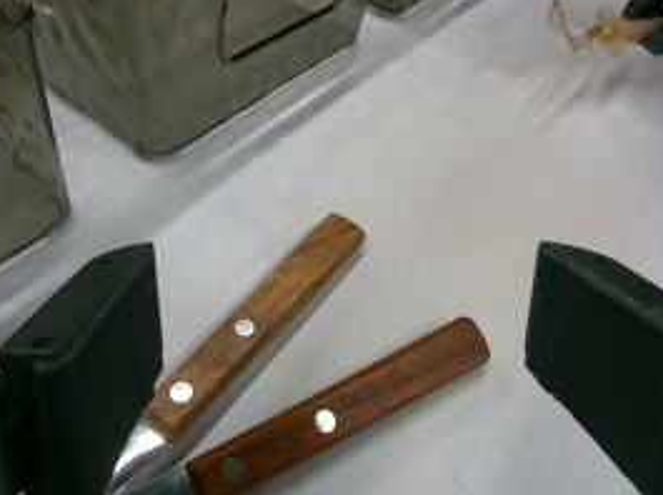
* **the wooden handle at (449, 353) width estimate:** 14 millimeters
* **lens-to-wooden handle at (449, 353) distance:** 167 millimeters
